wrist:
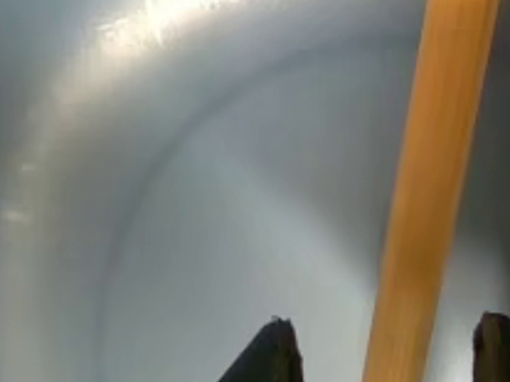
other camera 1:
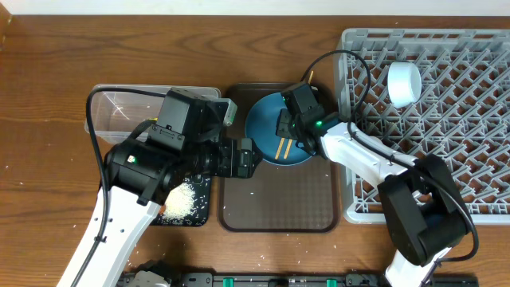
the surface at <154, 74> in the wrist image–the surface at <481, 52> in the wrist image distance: 7.3cm
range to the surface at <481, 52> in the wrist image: 8.3cm
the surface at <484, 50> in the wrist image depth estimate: 8.4cm
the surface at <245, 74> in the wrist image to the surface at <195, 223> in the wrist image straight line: 2.8cm
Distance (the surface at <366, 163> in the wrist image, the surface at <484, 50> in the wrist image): 5.1cm
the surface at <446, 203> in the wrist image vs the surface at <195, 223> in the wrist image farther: the surface at <195, 223> in the wrist image
